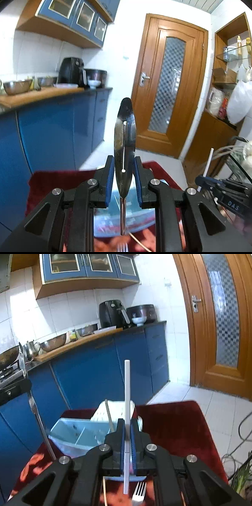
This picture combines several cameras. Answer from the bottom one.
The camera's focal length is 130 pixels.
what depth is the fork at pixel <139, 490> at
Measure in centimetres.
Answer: 21 cm
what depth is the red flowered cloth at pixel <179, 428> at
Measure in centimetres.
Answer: 35 cm
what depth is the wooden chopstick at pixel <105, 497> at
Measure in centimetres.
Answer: 19 cm
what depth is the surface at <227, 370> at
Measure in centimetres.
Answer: 109 cm
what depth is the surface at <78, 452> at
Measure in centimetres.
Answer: 20 cm
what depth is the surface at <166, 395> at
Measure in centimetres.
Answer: 145 cm
